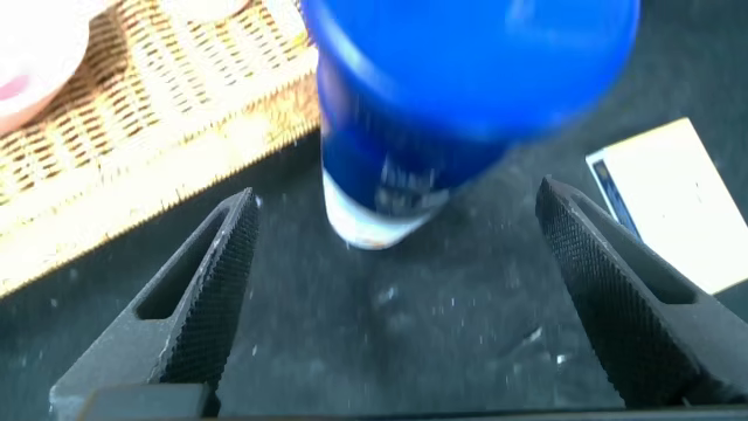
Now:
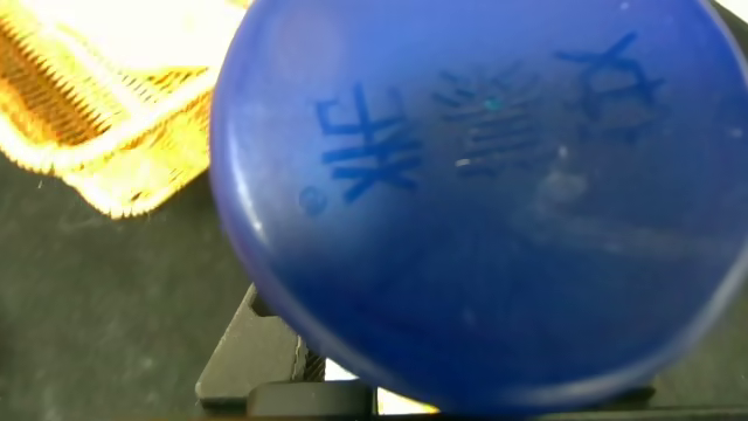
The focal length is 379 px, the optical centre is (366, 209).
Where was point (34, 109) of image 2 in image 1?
out of view
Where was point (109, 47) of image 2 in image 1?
out of view
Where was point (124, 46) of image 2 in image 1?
out of view
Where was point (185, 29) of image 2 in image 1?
out of view
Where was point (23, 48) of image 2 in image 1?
out of view
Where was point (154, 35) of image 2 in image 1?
out of view
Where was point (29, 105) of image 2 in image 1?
out of view
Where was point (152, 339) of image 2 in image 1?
hidden
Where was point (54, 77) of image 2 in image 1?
out of view
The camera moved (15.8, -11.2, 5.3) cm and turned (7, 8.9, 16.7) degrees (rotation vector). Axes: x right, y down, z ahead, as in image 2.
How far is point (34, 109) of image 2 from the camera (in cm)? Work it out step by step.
In image 1: out of view, so can't triangulate
Depth: about 22.7 cm
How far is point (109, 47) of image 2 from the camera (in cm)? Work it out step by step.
In image 1: out of view, so can't triangulate
Depth: about 21.4 cm
